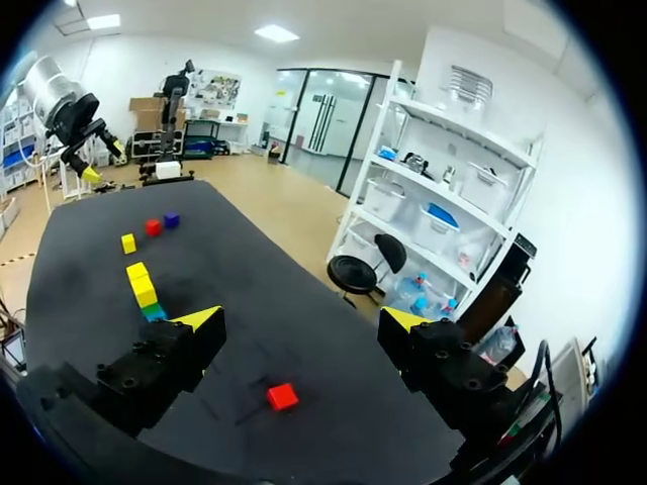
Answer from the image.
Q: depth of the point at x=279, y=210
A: 8.2 feet
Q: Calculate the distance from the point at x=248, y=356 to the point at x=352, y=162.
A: 11.7 feet
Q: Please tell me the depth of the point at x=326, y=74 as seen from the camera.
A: 10.2 feet
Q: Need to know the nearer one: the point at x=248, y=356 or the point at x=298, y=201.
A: the point at x=248, y=356
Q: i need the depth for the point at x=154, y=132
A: 8.1 feet
